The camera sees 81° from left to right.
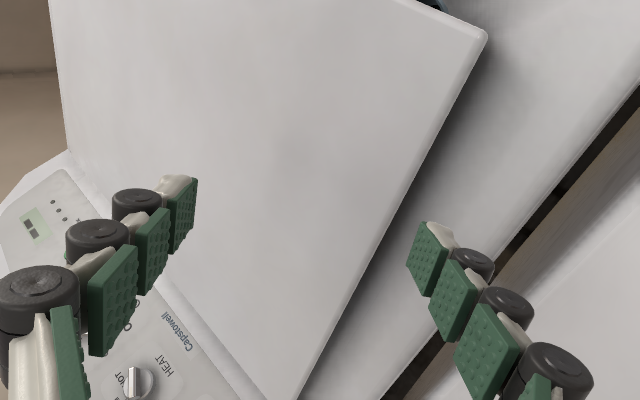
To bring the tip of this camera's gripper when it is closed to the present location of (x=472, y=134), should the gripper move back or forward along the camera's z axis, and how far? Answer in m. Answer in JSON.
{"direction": "forward", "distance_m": 0.057}

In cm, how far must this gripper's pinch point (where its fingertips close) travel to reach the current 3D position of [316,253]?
15.4

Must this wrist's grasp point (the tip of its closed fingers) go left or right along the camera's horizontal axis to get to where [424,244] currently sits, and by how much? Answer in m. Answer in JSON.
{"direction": "right", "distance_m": 0.047}

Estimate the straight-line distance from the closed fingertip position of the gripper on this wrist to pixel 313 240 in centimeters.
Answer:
15.0

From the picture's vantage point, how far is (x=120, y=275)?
0.091 metres

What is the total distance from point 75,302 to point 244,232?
282mm

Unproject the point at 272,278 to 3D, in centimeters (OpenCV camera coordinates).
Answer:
(-4.5, 7.4, 35.2)

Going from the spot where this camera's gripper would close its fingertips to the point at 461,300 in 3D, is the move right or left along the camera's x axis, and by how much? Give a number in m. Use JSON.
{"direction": "right", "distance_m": 0.049}

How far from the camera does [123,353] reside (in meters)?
0.500

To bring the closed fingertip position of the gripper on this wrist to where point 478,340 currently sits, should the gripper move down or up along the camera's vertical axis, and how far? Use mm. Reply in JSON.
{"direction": "down", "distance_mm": 26}

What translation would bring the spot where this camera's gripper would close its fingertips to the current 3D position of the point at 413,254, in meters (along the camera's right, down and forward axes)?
(0.045, 0.009, 0.012)

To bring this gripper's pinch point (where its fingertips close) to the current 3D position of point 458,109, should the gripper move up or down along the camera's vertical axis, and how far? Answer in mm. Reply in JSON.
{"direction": "up", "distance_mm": 64}

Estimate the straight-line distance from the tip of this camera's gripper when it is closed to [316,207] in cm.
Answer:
13.6

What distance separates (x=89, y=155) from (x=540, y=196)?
2.060 ft

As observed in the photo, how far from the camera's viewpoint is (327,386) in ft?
1.212

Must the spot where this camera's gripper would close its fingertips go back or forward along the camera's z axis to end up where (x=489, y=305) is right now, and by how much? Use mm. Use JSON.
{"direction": "back", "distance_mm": 39}

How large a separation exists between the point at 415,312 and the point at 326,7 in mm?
211

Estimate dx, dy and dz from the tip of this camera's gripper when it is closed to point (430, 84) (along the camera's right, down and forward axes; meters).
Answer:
(0.063, -0.075, 0.050)

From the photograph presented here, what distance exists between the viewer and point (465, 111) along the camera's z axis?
20.5cm

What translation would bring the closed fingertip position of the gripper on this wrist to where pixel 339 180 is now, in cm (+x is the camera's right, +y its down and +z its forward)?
(1.8, -2.7, 11.2)
